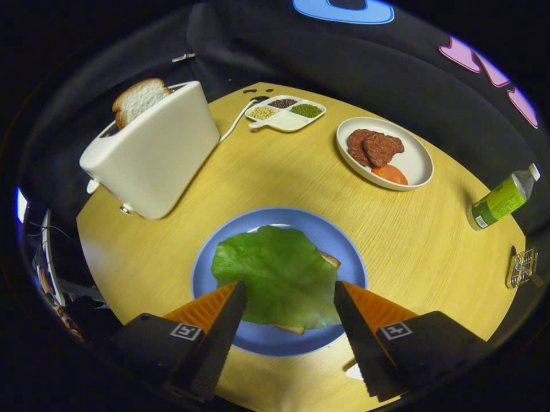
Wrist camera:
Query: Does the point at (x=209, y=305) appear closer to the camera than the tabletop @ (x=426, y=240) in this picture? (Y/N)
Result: Y.
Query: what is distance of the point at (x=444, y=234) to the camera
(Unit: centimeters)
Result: Relative to the camera, the point at (x=444, y=234) sits at a depth of 21.7 cm.
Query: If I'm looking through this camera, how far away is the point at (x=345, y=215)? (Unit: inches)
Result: The camera is separated from the point at (x=345, y=215) by 9.9 in.
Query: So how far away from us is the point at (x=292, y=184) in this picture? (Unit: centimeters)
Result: The point at (x=292, y=184) appears at a camera distance of 28.8 cm.
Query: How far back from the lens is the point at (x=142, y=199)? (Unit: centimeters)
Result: The range from the camera to the point at (x=142, y=199) is 22.0 cm.
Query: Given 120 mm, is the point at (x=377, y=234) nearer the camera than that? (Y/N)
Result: N.
